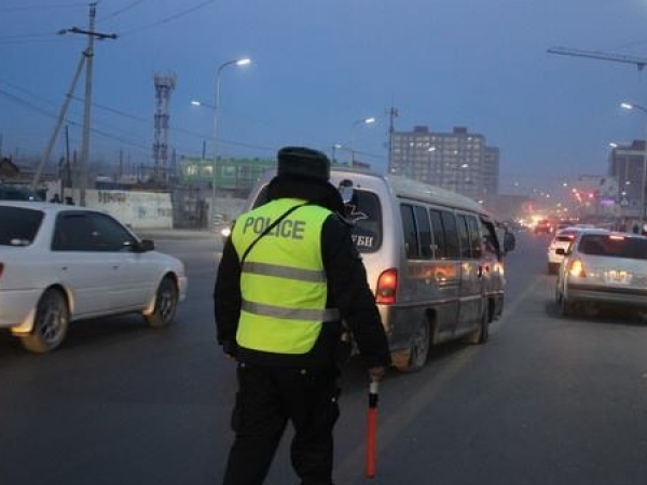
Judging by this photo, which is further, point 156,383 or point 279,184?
point 156,383

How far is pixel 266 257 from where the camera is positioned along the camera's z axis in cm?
379

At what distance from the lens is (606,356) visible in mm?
11016

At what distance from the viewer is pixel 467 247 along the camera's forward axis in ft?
33.7

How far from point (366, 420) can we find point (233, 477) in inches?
125

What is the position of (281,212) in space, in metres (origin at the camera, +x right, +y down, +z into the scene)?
(-0.18, -0.13, 3.82)

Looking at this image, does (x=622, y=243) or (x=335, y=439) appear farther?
(x=622, y=243)

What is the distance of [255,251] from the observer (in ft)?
12.6

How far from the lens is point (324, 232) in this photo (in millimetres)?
3716

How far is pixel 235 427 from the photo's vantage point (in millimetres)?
3797

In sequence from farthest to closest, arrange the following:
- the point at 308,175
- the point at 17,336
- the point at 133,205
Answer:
the point at 133,205, the point at 17,336, the point at 308,175

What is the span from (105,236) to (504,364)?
4.73 m

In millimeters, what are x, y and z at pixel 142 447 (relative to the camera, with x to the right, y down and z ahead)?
(-1176, 1338, 5845)

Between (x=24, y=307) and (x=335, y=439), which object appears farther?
(x=24, y=307)

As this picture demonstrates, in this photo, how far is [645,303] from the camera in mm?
14849

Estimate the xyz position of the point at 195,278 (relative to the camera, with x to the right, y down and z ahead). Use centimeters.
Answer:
(-275, 78, 1927)

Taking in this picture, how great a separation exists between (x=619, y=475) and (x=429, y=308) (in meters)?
3.44

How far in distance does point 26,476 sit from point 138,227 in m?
49.2

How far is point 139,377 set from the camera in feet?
26.7

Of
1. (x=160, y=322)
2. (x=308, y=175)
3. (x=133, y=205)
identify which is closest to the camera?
(x=308, y=175)

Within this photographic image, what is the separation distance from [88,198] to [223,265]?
4799cm

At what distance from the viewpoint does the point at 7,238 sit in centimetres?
882

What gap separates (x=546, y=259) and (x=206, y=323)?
2707cm
